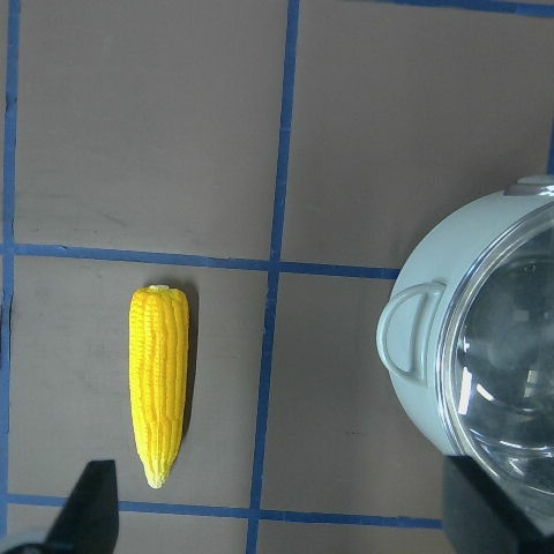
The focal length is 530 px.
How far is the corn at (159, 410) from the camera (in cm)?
47.7
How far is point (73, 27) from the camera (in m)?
0.46
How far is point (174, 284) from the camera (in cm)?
48.7
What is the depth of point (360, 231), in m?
0.48
